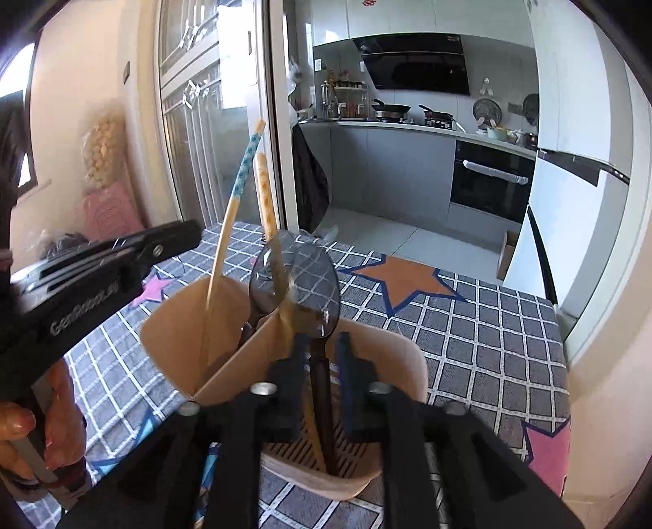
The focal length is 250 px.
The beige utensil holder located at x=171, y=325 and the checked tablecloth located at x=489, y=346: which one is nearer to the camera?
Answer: Comparing how far the beige utensil holder located at x=171, y=325 and the checked tablecloth located at x=489, y=346 are from the camera, the nearer is the beige utensil holder.
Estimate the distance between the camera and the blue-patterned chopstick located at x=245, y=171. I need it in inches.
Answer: The camera sees the blue-patterned chopstick located at x=245, y=171 at a depth of 6.2 inches.
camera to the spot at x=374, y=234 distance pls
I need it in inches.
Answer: The photo places the spot at x=374, y=234 at a depth of 69.2 inches.
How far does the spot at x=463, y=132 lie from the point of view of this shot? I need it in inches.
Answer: From the lens, the spot at x=463, y=132 is about 49.9 inches away.
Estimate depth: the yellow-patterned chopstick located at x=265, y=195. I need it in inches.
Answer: The yellow-patterned chopstick located at x=265, y=195 has a depth from the camera of 6.1 inches.
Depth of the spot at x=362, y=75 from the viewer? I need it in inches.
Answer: The camera is separated from the spot at x=362, y=75 by 69.5 inches.
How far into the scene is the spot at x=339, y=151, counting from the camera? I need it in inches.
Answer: From the lens, the spot at x=339, y=151 is about 74.5 inches away.
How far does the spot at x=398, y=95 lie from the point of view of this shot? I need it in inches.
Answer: From the lens, the spot at x=398, y=95 is about 67.3 inches away.
